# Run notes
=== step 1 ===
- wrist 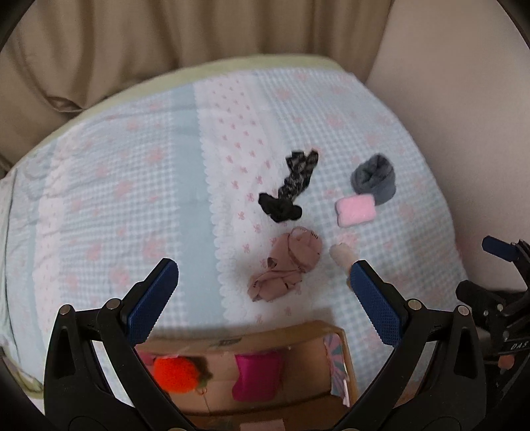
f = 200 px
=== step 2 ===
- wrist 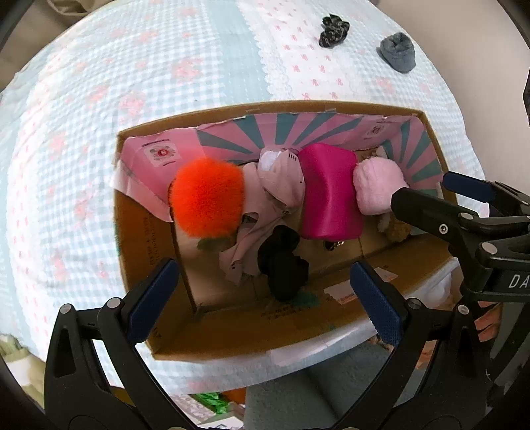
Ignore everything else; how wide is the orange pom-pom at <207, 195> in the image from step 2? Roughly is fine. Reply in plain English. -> Looks like 6 cm.
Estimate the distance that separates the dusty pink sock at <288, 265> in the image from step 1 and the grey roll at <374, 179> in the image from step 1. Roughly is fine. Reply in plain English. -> ~21 cm
